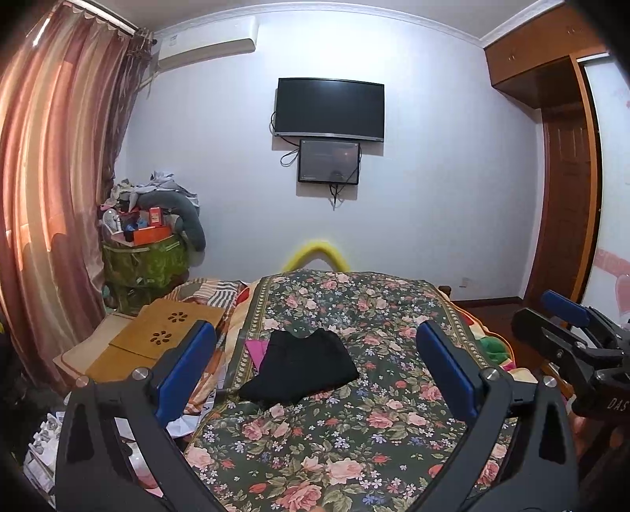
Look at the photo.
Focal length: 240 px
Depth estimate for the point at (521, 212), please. 1.67 m
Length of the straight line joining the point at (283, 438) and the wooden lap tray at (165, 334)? 0.55 m
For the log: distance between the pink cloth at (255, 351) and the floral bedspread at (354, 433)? 0.38 m
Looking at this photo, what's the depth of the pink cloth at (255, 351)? 0.62 m
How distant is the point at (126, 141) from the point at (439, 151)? 2.59 m
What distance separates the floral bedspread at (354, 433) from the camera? 0.32 m
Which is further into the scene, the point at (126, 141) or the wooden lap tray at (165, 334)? the point at (126, 141)
